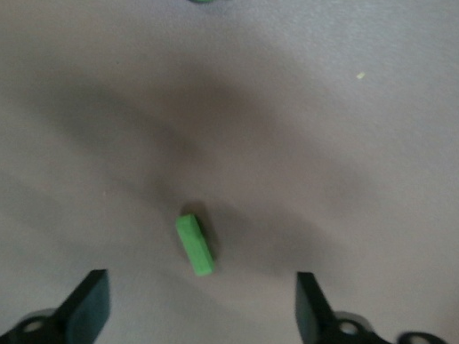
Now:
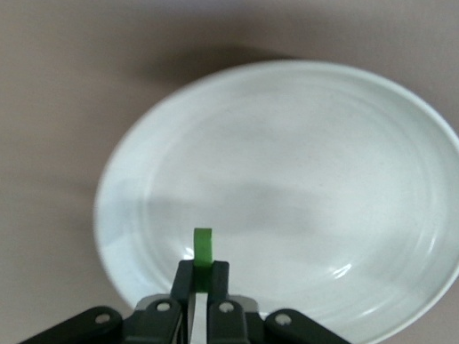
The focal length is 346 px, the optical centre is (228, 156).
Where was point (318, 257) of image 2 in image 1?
out of view
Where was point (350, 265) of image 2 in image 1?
out of view
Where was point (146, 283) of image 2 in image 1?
out of view
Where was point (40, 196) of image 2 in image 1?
[452, 277]
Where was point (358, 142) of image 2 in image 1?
out of view
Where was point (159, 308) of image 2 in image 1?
on the gripper
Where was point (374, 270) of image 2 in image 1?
out of view
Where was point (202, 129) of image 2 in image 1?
out of view
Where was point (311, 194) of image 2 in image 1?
out of view
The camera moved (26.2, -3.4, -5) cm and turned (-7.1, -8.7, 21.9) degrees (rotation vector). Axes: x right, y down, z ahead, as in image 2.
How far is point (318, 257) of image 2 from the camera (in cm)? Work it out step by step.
In image 1: out of view, so can't triangulate
Depth by eye ≈ 21.2 cm
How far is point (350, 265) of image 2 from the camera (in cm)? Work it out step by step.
In image 1: out of view, so can't triangulate
Depth by eye ≈ 21.3 cm
